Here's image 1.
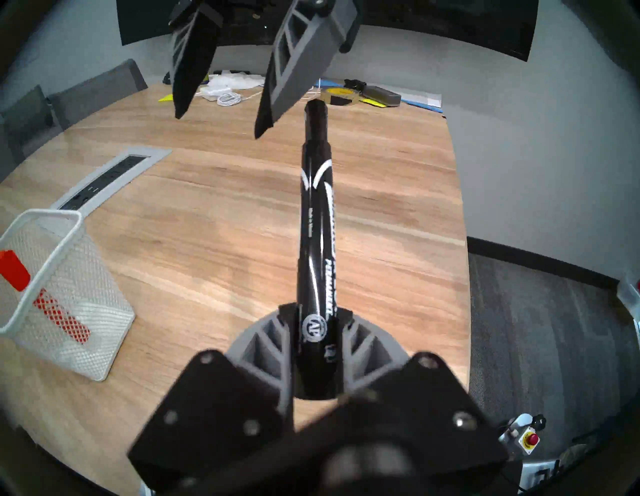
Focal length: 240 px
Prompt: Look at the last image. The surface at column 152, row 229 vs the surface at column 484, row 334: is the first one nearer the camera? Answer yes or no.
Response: Yes

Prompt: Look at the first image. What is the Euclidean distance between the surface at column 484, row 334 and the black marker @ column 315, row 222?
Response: About 119.6 cm

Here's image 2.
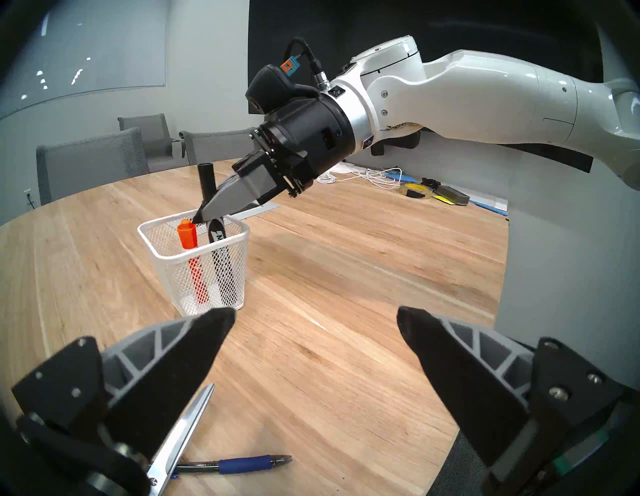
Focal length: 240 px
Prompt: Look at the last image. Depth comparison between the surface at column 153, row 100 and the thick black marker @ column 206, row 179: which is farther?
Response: The surface at column 153, row 100

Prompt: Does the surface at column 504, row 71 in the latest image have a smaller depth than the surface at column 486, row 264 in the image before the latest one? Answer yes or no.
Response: Yes

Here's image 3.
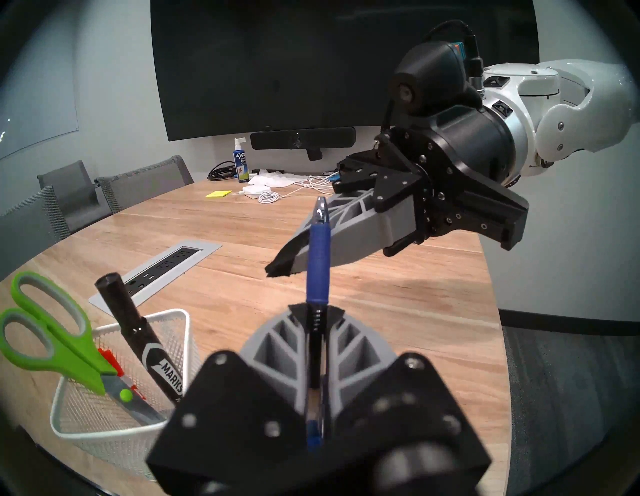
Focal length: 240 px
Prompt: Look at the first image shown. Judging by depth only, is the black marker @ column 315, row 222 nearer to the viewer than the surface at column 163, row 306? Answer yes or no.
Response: Yes

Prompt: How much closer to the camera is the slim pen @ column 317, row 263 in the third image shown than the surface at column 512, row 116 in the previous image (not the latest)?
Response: 7.9 cm

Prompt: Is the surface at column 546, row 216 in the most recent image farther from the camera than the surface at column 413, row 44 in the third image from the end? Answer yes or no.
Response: Yes

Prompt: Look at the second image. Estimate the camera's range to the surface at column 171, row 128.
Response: About 222.2 cm

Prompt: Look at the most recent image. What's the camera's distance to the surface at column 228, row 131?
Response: About 108.8 cm

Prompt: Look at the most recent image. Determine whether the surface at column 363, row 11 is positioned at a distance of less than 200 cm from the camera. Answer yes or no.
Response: Yes

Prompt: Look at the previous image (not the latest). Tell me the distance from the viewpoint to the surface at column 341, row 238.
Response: About 49.6 cm

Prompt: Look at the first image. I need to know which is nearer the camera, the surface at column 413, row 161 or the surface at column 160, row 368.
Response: The surface at column 160, row 368

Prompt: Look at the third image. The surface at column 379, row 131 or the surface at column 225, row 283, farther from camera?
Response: The surface at column 379, row 131

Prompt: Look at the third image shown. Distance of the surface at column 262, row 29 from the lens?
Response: About 82.9 cm

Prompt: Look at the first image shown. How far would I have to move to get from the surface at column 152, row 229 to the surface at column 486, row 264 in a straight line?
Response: About 151.6 cm

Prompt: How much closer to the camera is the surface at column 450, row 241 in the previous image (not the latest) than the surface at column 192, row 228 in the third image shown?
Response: 9.0 cm

